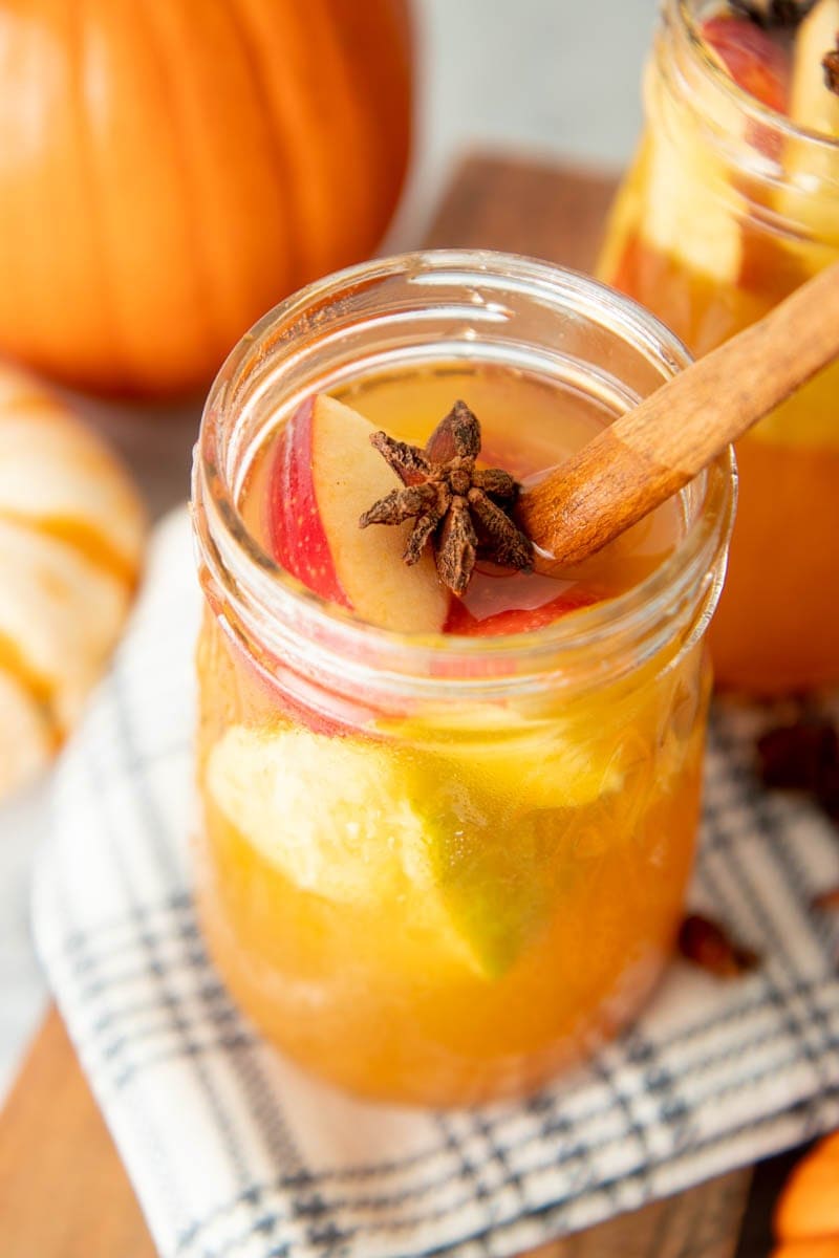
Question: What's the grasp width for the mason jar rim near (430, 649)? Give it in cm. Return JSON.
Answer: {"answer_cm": 8.1}

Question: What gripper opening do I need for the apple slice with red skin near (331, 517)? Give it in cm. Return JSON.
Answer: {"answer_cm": 2.3}

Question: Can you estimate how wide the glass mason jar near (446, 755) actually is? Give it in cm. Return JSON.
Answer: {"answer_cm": 8.3}

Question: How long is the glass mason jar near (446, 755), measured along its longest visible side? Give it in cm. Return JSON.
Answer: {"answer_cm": 13.9}

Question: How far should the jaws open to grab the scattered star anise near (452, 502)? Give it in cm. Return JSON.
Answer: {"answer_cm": 2.8}

